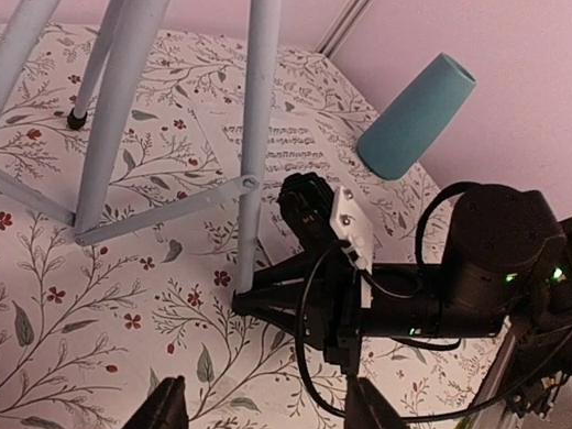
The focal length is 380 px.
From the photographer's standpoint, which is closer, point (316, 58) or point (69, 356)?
point (69, 356)

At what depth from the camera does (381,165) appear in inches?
22.96

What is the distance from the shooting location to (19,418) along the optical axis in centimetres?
17.5

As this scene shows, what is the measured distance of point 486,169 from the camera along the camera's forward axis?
0.68 m

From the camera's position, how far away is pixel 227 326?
1.001 ft

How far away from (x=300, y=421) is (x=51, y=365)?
201 millimetres

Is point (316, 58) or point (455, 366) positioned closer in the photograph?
point (455, 366)

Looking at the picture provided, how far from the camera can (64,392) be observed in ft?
0.67

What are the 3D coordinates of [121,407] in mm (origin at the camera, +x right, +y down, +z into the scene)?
(-112, 135, 220)

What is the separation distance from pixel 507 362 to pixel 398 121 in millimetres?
417

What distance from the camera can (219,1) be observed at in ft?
1.89

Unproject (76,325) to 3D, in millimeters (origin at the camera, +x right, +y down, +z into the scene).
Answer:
(-151, 82, 236)

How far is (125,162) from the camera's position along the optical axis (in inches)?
13.75

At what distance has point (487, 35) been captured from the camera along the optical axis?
2.014ft

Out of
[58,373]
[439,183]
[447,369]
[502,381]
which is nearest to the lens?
[58,373]

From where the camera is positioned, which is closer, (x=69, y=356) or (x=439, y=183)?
(x=69, y=356)

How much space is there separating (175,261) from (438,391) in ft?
1.08

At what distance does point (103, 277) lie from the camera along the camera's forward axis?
0.27 meters

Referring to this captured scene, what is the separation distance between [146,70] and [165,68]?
32 mm

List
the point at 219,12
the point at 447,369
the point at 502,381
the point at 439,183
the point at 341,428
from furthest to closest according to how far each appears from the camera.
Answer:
the point at 439,183 > the point at 219,12 > the point at 502,381 > the point at 447,369 > the point at 341,428

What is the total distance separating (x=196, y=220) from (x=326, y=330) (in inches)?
6.65

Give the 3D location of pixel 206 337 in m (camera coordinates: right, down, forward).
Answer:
(-0.064, 0.100, 0.288)

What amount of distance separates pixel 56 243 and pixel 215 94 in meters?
0.32
